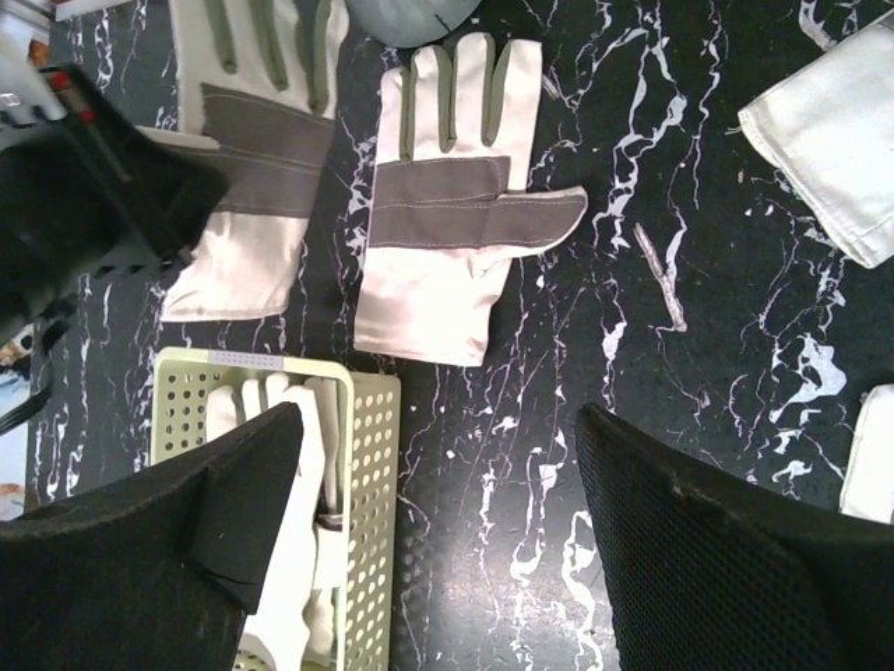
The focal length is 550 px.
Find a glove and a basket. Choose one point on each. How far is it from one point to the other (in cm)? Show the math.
Glove: pixel (454, 215), depth ≈ 42.7 cm
Basket: pixel (187, 373), depth ≈ 48.7 cm
Offset in the image plane ≈ 26.9 cm
Depth offset = 48.7 - 42.7 = 6.0 cm
Distance = √(offset in the image plane² + depth offset²) = √(26.9² + 6.0²) = 27.6 cm
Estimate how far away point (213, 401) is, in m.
0.50
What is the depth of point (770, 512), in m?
0.07
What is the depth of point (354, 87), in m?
0.48
